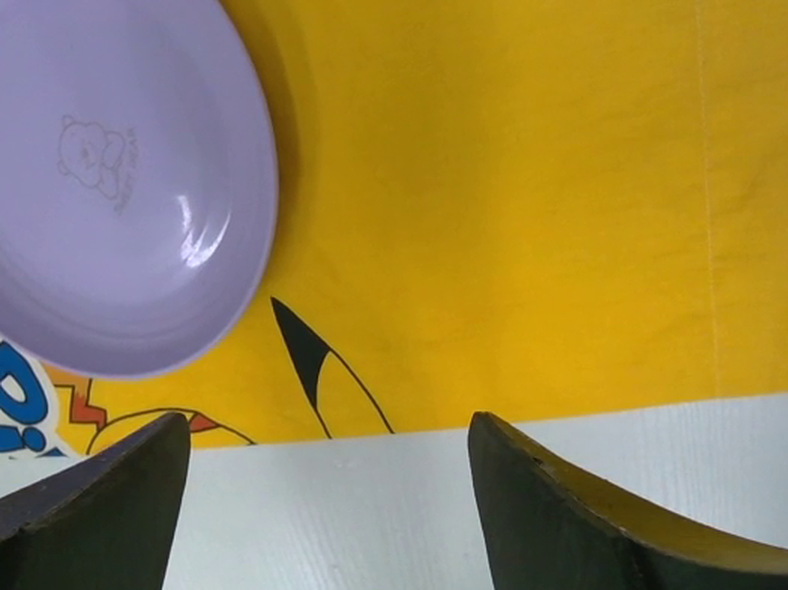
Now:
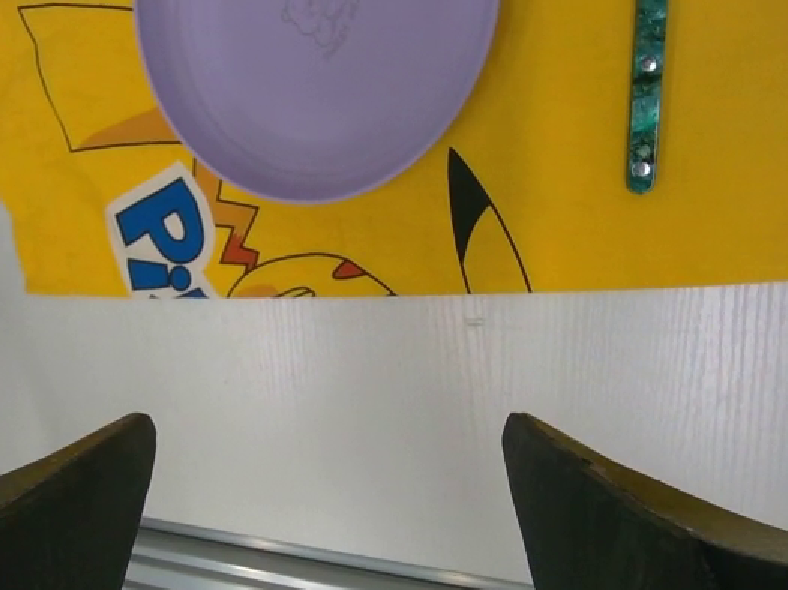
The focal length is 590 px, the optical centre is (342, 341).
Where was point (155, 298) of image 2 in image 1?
[14, 459]
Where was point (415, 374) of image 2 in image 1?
[295, 518]
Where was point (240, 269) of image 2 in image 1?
[92, 427]
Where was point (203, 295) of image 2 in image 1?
[62, 454]
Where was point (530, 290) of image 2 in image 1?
[392, 431]
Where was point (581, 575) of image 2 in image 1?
on the gripper
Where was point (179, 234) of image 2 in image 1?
[20, 396]
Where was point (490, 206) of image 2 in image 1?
[330, 352]
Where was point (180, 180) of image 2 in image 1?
[5, 343]
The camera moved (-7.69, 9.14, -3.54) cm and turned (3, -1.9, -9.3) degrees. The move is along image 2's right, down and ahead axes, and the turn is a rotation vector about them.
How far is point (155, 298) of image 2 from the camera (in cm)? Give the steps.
In image 1: (14, 459)
Lens distortion: small
Corrected for the turn = (14, 459) rotated by (-3, 1.9, 9.3) degrees = (19, 436)
Parallax in y = 436 - 298 = 138 px
Pixels from centre = 436 - 341 = 95 px
Depth = (focal length * move down - pixels from centre * move ahead) / parallax = (590 * 9.14 - 95 * (-3.54)) / 138 = (5392.6 - (-336.3)) / 138 = 5728.9 / 138 = 41.5 cm
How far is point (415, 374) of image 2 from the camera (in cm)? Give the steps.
In image 1: (295, 518)
Lens distortion: small
Corrected for the turn = (295, 518) rotated by (-3, 1.9, 9.3) degrees = (283, 543)
Parallax in y = 543 - 374 = 169 px
Pixels from centre = 543 - 341 = 202 px
Depth = (focal length * move down - pixels from centre * move ahead) / parallax = (590 * 9.14 - 202 * (-3.54)) / 169 = (5392.6 - (-715.08)) / 169 = 6107.68 / 169 = 36.1 cm
